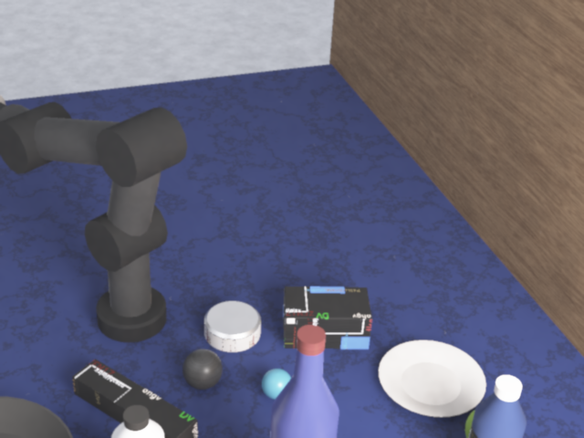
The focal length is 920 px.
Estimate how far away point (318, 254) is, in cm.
158.2
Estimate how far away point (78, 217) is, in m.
1.64
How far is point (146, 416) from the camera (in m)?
1.08
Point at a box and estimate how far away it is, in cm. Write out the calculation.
Pixel: (328, 313)
Edges: (283, 317), (371, 318)
Size in the image = sqrt((371 - 283)**2 + (318 - 317)**2) = 88 px
True size ~ 13.1 cm
Depth = focal length * true size / size in the image = 920 * 13.1 / 88 = 137.0 cm
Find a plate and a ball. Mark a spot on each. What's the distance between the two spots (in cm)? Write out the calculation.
Plate: at (432, 378), depth ~ 134.3 cm
Ball: at (202, 369), depth ~ 127.3 cm
Difference across the image ~ 33.0 cm
Depth difference = 134.3 - 127.3 = 7.0 cm
Straight-line distance = sqrt(difference across the image**2 + depth difference**2) = sqrt(33.0**2 + 7.0**2) = 33.7 cm
